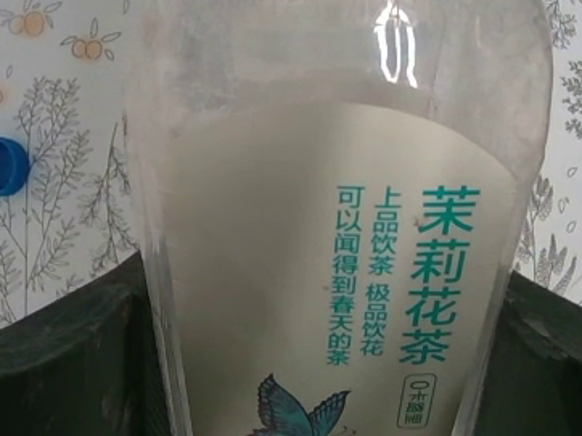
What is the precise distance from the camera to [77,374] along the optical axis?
7.6cm

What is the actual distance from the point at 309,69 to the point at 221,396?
0.053 m

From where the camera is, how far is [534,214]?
0.286 metres

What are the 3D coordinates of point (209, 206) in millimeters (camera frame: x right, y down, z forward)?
(-10, -2, 78)

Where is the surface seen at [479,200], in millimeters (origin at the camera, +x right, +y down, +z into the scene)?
(23, -2, 75)

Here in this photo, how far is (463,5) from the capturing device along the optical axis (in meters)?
0.071

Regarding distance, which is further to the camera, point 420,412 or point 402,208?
point 420,412

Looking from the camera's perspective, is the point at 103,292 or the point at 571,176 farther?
the point at 571,176

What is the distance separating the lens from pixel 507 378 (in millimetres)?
88

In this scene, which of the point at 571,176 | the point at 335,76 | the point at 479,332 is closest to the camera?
the point at 335,76

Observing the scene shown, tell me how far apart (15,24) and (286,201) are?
307 mm

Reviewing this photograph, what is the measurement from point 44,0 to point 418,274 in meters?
0.309

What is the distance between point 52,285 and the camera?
0.325m

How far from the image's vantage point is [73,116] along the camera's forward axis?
32.2 centimetres

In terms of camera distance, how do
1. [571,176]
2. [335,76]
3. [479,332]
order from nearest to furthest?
[335,76]
[479,332]
[571,176]

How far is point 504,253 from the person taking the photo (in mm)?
85

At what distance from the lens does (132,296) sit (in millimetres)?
101

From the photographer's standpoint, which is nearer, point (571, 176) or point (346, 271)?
point (346, 271)

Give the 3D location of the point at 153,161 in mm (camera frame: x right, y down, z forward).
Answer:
(-17, -7, 81)

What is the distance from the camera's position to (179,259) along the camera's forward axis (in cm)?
8.6

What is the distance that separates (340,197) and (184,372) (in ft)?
0.138

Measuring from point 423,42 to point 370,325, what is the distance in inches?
1.45

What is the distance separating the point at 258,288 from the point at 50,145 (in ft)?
0.896
